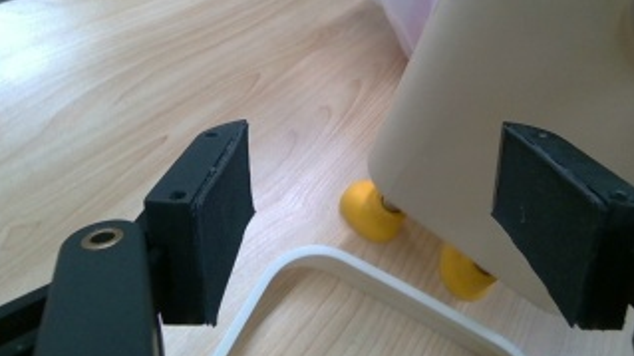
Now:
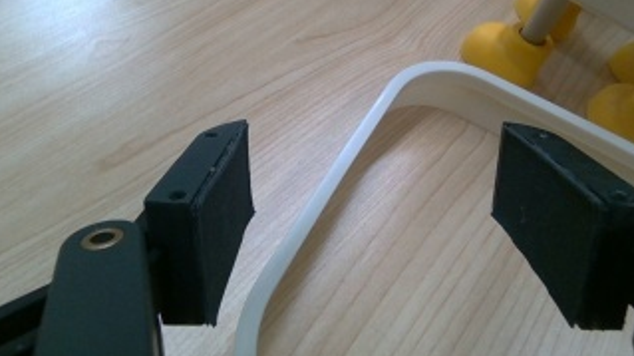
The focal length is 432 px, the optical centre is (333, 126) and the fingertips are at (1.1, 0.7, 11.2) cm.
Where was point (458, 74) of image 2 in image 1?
[324, 257]
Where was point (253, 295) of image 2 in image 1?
out of view
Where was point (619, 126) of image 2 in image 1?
[457, 280]
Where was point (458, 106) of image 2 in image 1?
[329, 268]
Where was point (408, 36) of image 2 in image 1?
[295, 193]
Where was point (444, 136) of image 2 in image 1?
[317, 295]
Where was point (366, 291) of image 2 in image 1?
out of view
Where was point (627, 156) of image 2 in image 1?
[448, 322]
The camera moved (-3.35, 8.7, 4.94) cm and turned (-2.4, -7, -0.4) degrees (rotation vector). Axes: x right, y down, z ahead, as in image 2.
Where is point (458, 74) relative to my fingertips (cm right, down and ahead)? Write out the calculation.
In image 1: (324, 257)
Lens distortion: small
With the camera's turn undone = (324, 257) rotated by (2.4, 7, 0.4) degrees = (376, 238)
Shift in y = 238 - 74 = 164 px
Pixels from centre = 238 - 126 = 112 px
Depth = (focal length · move down - pixels from centre · move ahead) / shift = (432 · 8.7 - 112 · 4.94) / 164 = (3758.4 - 553.28) / 164 = 3205.12 / 164 = 19.5 cm
Right of the camera = (x - centre x) · depth / focal length = (458 - 333) · 19.5 / 432 = 5.6 cm
Down from the camera = (y - centre y) · depth / focal length = (74 - 126) · 19.5 / 432 = -2.3 cm
Offset = (right, down, depth) - fingertips = (5.6, -2.3, 19.5) - (1.1, 0.7, 11.2) = (4.5, -3.0, 8.3) cm
Between the fingers? no
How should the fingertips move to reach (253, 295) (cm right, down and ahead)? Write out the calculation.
In image 1: out of view, so can't triangulate
Estimated depth ≈ 13.3 cm
Right of the camera = (x - centre x) · depth / focal length = (253 - 333) · 13.3 / 432 = -2.5 cm
Down from the camera = (y - centre y) · depth / focal length = (295 - 126) · 13.3 / 432 = 5.2 cm
Offset = (right, down, depth) - fingertips = (-2.5, 5.2, 13.3) - (1.1, 0.7, 11.2) = (-3.6, 4.5, 2.1) cm
Between the fingers? no
